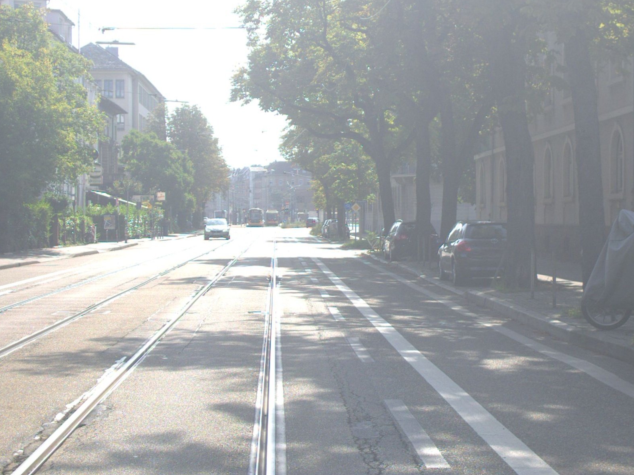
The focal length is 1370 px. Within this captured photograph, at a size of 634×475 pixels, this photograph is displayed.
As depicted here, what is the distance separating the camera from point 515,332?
19.0m

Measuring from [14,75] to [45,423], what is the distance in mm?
50448

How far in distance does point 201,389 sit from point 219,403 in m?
1.02

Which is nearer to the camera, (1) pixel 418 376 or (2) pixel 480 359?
(1) pixel 418 376

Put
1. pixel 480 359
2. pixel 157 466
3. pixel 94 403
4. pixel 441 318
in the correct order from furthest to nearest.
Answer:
pixel 441 318, pixel 480 359, pixel 94 403, pixel 157 466

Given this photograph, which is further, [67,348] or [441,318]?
[441,318]

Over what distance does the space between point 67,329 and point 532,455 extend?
10.6 metres

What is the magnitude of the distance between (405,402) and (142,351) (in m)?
5.00

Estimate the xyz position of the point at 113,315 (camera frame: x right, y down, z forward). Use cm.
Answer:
(-307, 116, 2071)

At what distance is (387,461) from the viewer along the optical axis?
859 cm

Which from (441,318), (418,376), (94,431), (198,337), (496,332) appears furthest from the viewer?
(441,318)

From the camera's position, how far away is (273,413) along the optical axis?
10698 mm

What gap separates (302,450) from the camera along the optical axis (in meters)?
8.96

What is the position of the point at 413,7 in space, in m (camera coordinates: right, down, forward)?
(2.62, -6.23, 37.41)

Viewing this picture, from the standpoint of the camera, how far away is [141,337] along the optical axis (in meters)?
17.1

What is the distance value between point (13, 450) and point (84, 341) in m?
7.56

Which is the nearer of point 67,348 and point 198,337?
point 67,348

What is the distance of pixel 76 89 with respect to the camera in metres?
60.9

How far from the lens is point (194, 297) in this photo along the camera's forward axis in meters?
25.4

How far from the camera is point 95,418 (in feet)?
33.7

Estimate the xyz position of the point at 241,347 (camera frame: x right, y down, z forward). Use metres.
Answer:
(-0.88, 1.26, 15.92)

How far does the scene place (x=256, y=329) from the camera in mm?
18403

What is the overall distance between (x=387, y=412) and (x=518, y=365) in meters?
4.11
